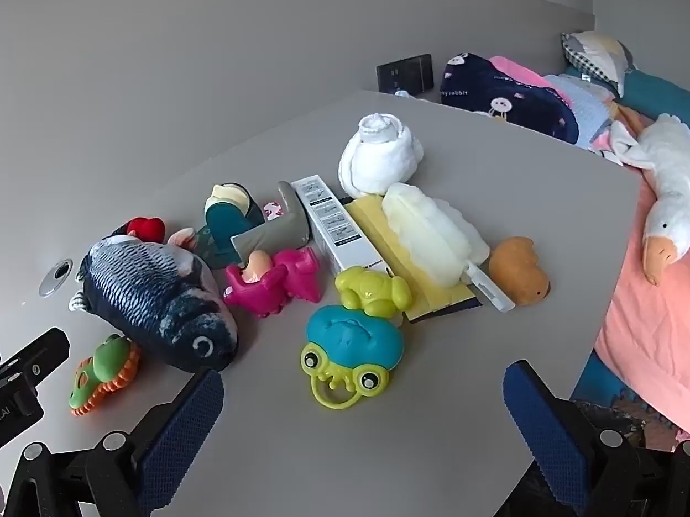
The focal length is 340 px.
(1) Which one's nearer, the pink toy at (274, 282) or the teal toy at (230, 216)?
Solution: the pink toy
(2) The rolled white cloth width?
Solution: 0.061 m
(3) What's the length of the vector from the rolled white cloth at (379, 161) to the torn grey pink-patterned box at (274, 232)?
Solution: 0.099 m
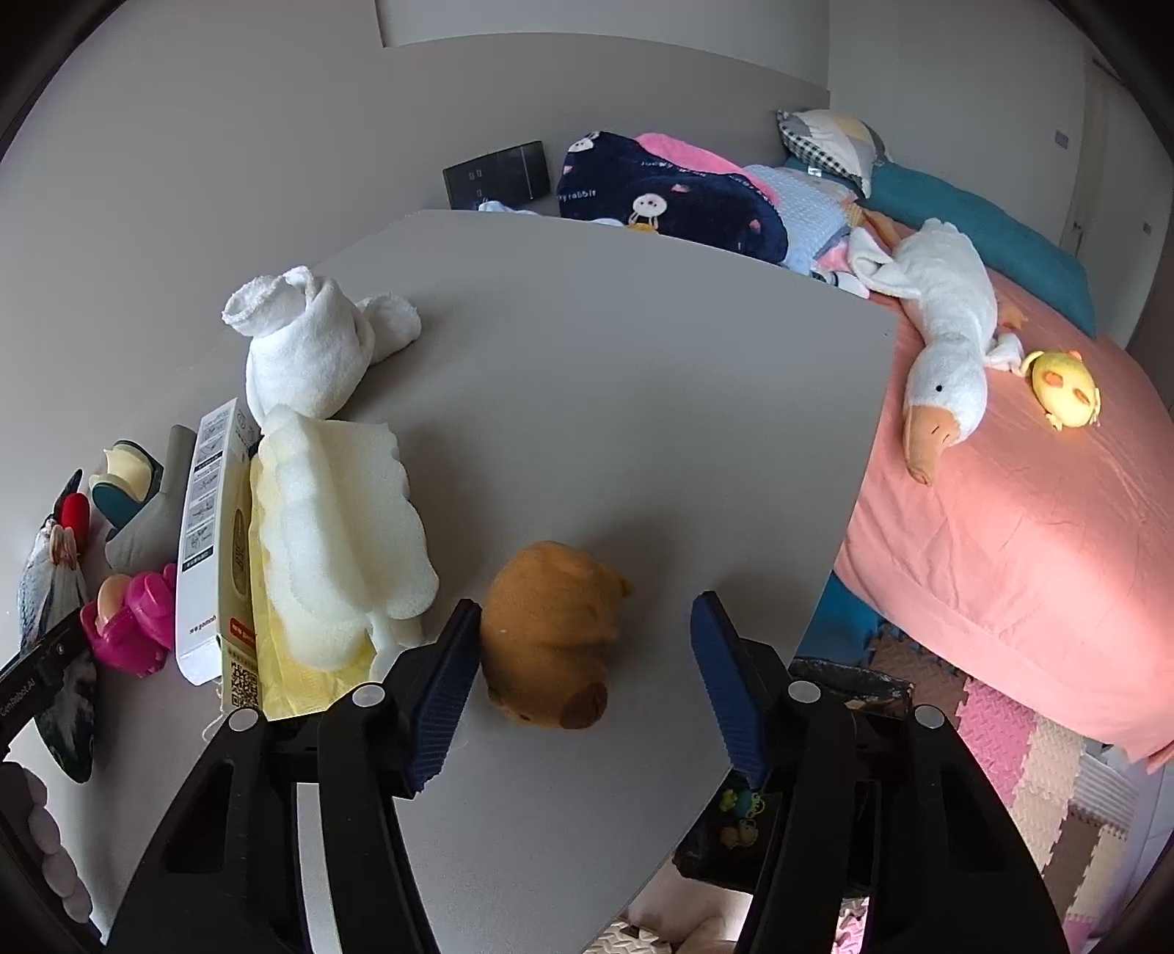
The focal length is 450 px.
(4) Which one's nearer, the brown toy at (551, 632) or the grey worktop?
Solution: the brown toy
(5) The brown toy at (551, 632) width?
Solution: 0.031 m
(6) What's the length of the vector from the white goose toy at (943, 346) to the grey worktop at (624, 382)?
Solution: 0.647 m
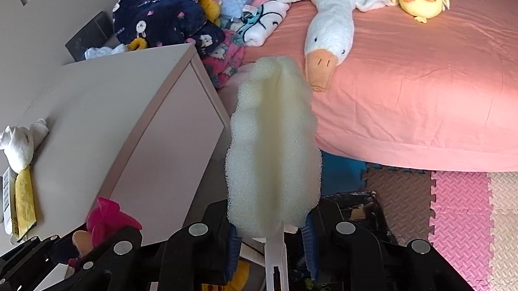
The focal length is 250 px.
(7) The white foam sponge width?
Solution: 0.033 m
